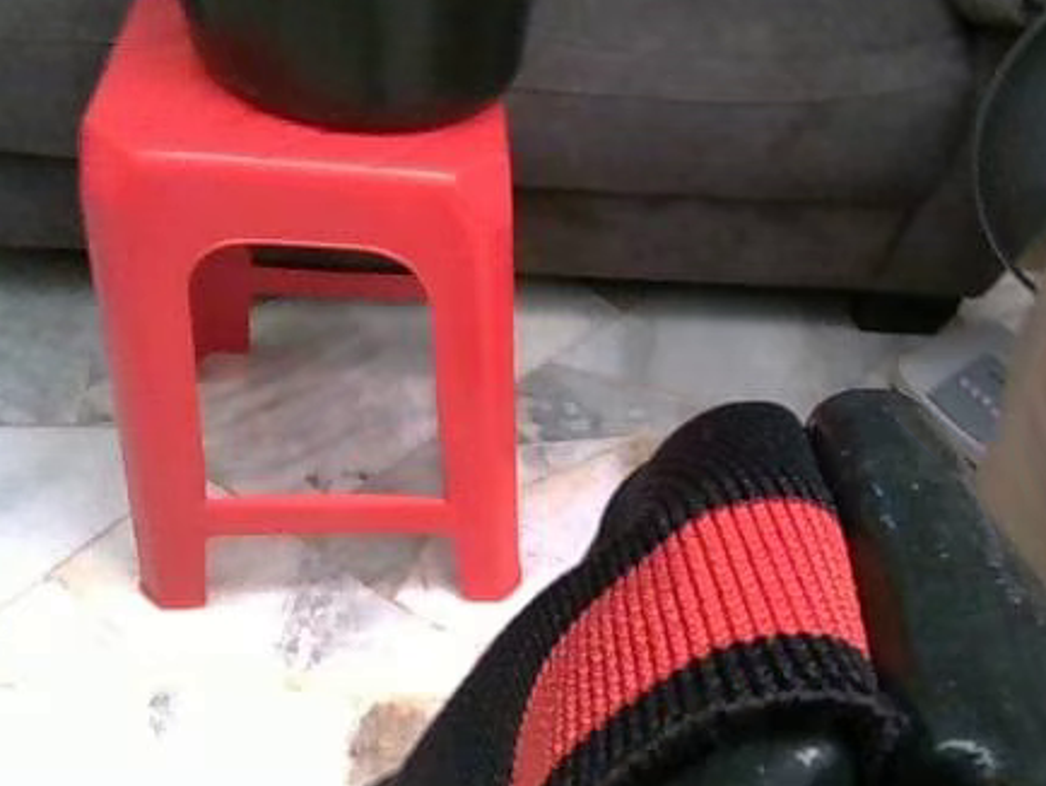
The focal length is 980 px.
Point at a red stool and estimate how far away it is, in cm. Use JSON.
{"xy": [198, 179], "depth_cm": 59.0}
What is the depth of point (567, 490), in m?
1.05
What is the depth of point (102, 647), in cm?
83.7
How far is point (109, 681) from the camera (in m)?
0.82
